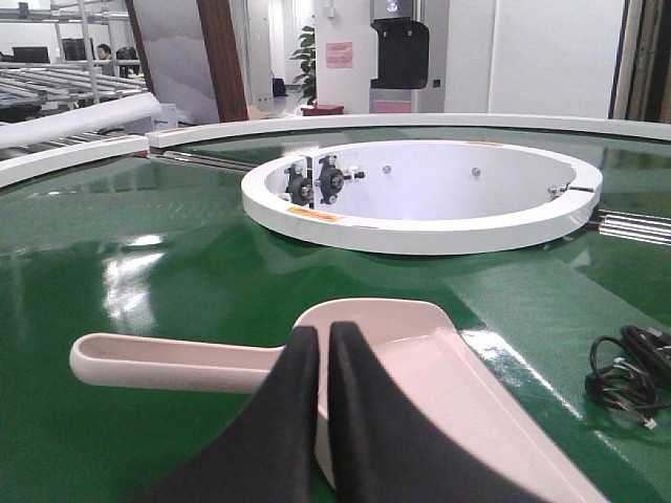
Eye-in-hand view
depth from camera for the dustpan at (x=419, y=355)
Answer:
0.429 metres from the camera.
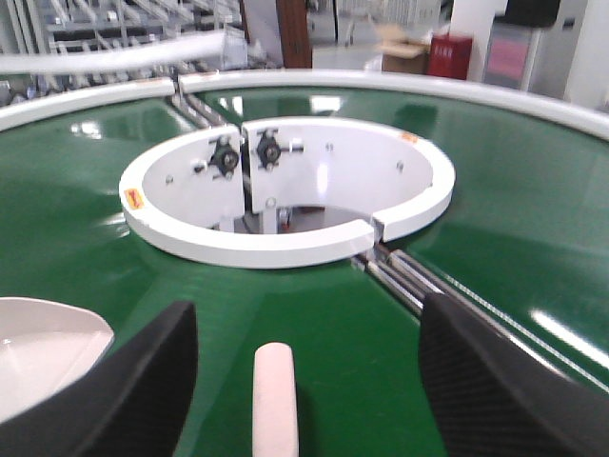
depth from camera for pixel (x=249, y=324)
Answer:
0.587 metres from the camera.
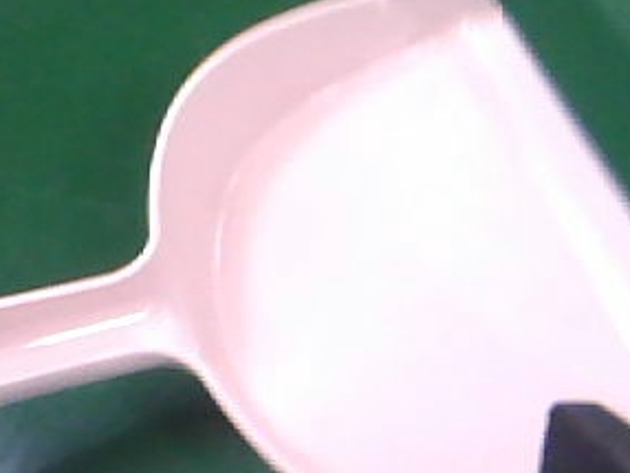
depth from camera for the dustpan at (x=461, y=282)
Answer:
0.386 metres from the camera.
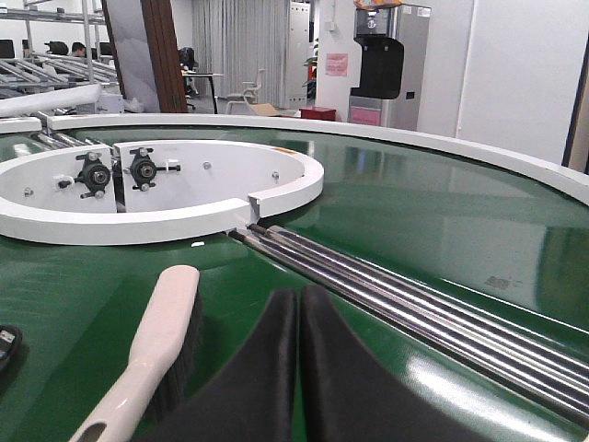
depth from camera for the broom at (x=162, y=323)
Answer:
0.349 metres from the camera.
